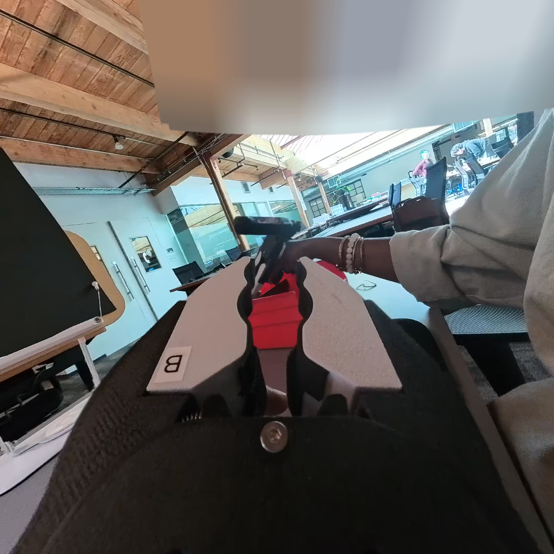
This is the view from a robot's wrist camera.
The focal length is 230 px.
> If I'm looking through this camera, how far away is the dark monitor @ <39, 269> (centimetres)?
The depth is 44.6 cm.
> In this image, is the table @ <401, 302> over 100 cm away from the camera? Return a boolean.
false
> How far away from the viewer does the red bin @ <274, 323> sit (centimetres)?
Close to 39.7 cm.
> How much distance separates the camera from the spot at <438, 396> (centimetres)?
The spot at <438, 396> sits about 6.0 cm away.
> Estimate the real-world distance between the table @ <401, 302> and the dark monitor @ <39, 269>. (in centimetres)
Somewhere around 68.4 cm.
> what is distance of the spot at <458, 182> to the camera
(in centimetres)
I'd say 420.6 cm.
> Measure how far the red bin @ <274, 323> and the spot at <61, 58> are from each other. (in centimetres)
It's about 396.0 cm.
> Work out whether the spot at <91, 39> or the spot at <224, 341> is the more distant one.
It's the spot at <91, 39>.
